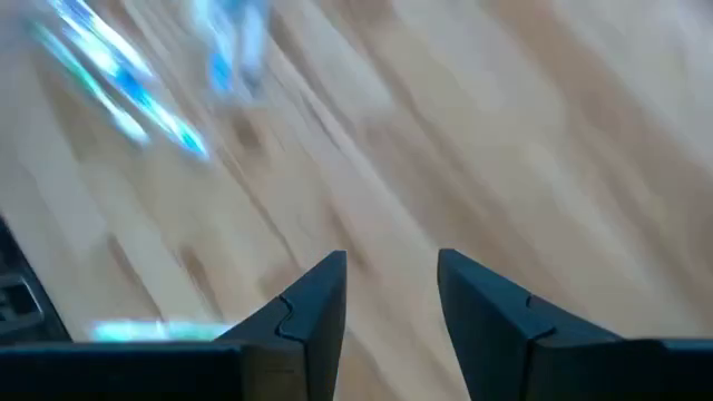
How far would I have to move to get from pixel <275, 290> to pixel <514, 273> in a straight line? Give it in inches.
6.9 in
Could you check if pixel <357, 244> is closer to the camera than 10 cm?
no
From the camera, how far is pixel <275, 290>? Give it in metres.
0.282 m
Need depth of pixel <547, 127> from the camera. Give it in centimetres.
24.2 cm
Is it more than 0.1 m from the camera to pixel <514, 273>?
yes
